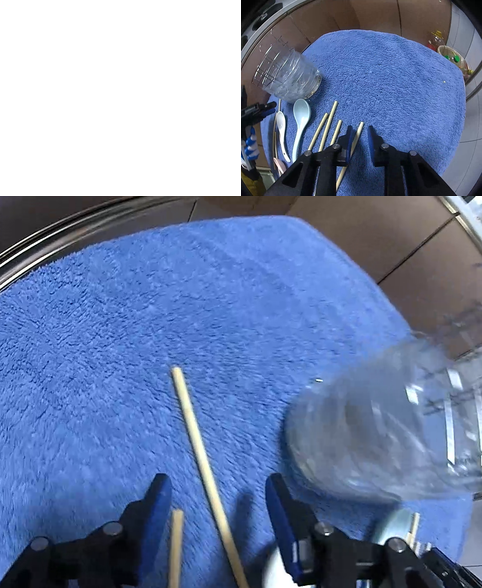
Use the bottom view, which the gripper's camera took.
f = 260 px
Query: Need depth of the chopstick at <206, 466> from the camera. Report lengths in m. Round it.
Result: Around 0.13 metres
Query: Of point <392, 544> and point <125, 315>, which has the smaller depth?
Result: Point <392, 544>
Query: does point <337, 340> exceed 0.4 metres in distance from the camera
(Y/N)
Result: N
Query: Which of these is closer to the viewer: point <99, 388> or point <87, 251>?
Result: Point <99, 388>
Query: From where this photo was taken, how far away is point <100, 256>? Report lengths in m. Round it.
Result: Around 0.16 metres
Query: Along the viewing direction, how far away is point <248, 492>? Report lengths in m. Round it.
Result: Around 0.14 metres
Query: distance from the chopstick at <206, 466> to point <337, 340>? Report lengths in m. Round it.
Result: Around 0.18 metres
